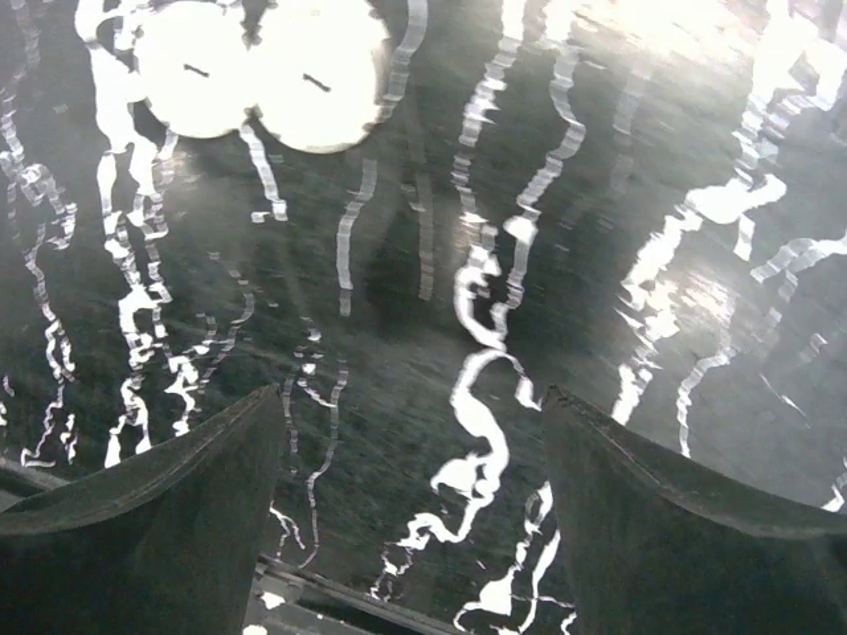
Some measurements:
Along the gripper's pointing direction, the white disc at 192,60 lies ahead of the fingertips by 9.8 cm.
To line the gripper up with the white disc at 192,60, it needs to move 6.8 cm left.
